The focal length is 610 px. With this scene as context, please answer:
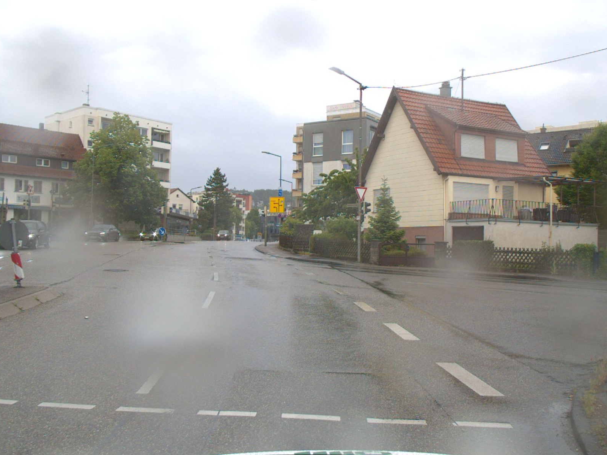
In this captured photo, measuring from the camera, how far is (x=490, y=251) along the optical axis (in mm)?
25306

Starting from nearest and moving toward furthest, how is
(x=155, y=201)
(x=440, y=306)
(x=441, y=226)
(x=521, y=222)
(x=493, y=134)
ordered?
1. (x=440, y=306)
2. (x=521, y=222)
3. (x=441, y=226)
4. (x=493, y=134)
5. (x=155, y=201)

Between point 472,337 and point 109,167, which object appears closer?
point 472,337

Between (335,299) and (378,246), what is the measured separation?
15.8 m

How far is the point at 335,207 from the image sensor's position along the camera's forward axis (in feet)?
133

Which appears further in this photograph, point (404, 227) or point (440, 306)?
point (404, 227)

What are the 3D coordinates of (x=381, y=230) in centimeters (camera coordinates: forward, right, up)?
(3027, 387, -15)

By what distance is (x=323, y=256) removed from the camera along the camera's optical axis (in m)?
32.9

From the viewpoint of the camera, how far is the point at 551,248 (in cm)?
2919

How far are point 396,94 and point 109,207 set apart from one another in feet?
146

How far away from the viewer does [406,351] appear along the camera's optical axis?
26.4ft

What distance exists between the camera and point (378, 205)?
3044 centimetres

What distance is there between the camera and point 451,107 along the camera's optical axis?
114 ft

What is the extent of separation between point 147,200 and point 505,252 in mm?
58355

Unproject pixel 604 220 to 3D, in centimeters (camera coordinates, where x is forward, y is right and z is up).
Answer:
(3856, 1907, 45)

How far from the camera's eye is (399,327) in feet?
32.7

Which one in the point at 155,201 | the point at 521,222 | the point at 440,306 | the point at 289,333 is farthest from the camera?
the point at 155,201

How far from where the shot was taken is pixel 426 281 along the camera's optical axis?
1911 cm

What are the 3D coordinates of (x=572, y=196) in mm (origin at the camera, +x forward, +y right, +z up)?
(38614, 17073, 1898)

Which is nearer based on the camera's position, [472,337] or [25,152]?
[472,337]

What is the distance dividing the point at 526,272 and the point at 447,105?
546 inches

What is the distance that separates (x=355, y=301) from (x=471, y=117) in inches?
916

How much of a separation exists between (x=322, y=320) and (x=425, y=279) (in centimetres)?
1020
